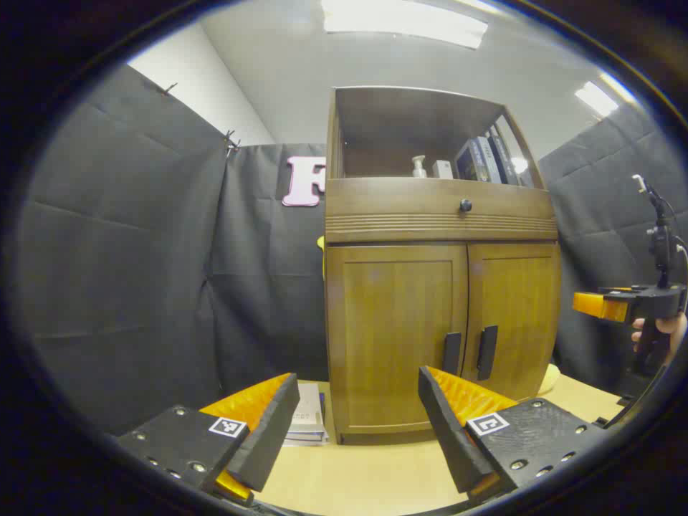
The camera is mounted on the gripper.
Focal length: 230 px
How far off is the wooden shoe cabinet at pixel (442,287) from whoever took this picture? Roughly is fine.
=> Around 0.47 m.
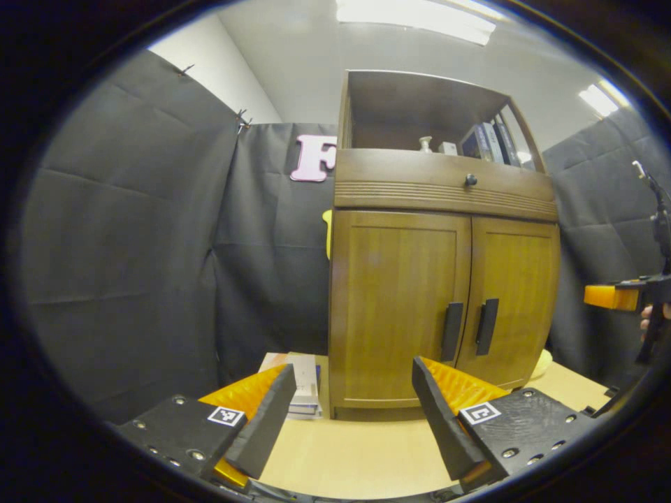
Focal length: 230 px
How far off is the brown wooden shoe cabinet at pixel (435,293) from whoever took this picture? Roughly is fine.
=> Around 0.46 m.
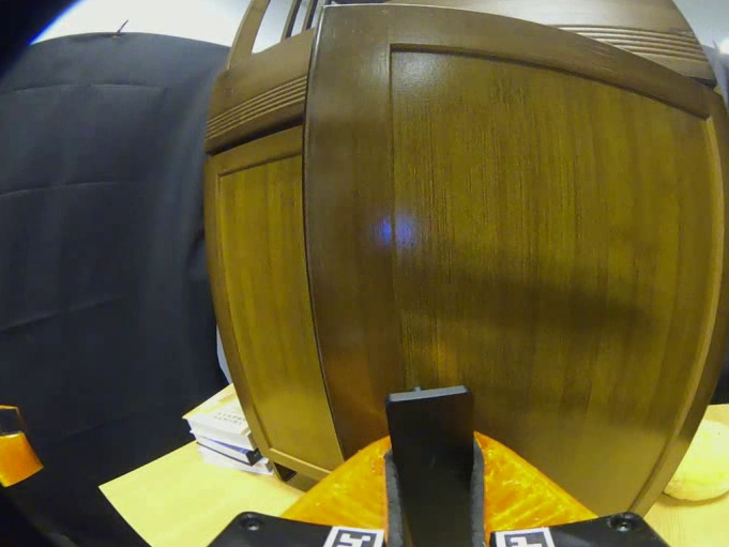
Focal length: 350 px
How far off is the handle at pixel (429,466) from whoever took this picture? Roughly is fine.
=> Around 0.10 m.
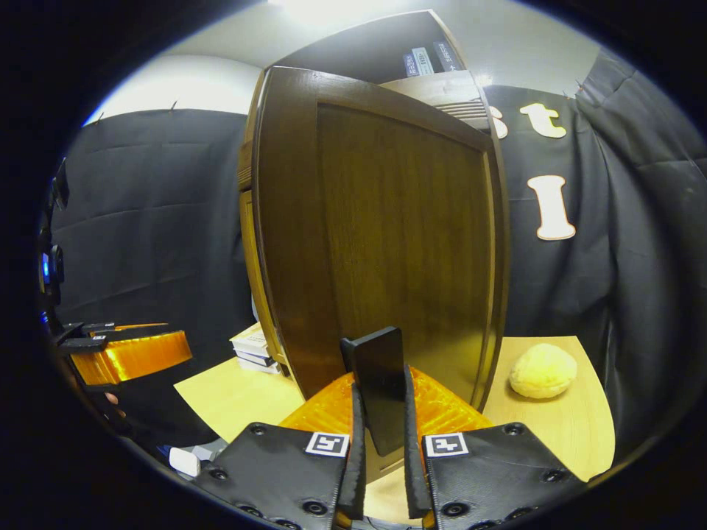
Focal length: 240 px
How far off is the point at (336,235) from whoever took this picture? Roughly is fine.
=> Around 0.14 m.
